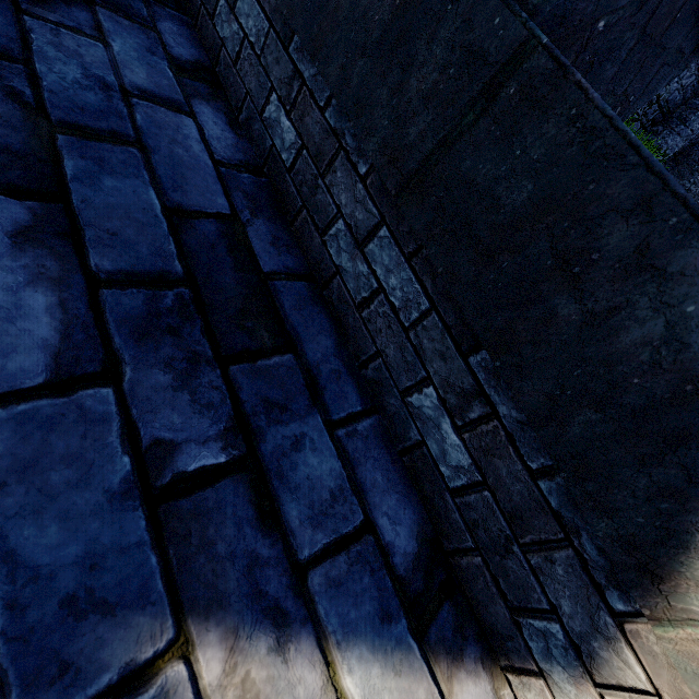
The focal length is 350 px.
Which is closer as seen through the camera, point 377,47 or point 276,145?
point 377,47

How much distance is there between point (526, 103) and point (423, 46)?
1.34 ft

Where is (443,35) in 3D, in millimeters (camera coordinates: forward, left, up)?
(1002, -271, 900)

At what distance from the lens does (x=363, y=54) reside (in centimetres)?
121

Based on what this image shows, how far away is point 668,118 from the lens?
727 inches

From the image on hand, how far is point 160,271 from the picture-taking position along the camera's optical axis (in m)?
1.13

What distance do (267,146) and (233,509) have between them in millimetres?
1610

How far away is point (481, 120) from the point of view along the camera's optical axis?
0.96 metres

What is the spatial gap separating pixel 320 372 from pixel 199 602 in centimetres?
74

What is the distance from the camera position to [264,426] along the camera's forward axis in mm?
1081

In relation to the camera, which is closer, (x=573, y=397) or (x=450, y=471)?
(x=573, y=397)

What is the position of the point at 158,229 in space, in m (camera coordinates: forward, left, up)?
(1.20, 0.66, 0.41)

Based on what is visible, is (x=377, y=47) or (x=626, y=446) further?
(x=377, y=47)

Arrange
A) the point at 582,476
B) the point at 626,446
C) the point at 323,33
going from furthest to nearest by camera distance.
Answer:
the point at 323,33 > the point at 582,476 > the point at 626,446

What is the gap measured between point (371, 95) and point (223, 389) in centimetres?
111

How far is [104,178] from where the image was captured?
1184 millimetres

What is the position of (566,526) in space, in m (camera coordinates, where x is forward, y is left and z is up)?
(0.95, -0.59, -0.48)

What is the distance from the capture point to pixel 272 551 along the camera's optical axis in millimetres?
942

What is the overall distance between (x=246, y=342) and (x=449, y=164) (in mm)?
859

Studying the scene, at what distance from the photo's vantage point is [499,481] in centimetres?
107

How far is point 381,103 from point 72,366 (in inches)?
48.4

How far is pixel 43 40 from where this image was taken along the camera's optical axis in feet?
4.35

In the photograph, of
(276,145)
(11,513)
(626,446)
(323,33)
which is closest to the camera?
(11,513)
